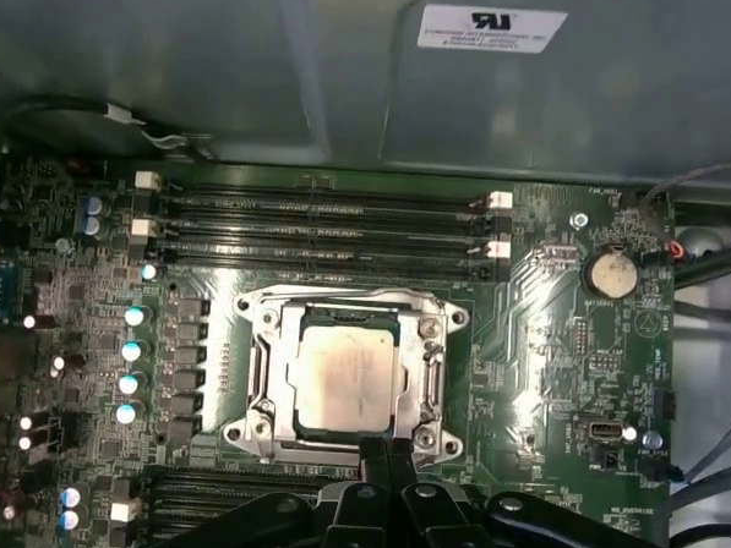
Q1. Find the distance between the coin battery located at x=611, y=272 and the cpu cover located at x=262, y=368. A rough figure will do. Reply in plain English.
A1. The segment joining the coin battery located at x=611, y=272 and the cpu cover located at x=262, y=368 has a length of 16 cm.

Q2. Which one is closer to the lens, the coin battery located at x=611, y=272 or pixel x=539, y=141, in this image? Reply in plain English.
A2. Depth-wise, of the coin battery located at x=611, y=272 and pixel x=539, y=141, the nearer is pixel x=539, y=141.

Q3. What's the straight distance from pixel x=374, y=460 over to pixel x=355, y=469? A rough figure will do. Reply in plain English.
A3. The direct distance between pixel x=374, y=460 and pixel x=355, y=469 works out to 7 cm.

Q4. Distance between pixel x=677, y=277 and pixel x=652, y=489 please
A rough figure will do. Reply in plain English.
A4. Measured point to point, pixel x=677, y=277 and pixel x=652, y=489 are 10 cm apart.

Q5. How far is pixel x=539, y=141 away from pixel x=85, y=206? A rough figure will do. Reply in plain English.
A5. Pixel x=539, y=141 and pixel x=85, y=206 are 19 cm apart.

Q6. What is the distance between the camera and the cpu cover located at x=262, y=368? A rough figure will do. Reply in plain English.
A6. Seen from the camera, the cpu cover located at x=262, y=368 lies at a depth of 21 cm.

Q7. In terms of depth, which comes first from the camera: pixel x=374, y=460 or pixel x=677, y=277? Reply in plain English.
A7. Of pixel x=374, y=460 and pixel x=677, y=277, the one in front from the camera's view is pixel x=374, y=460.

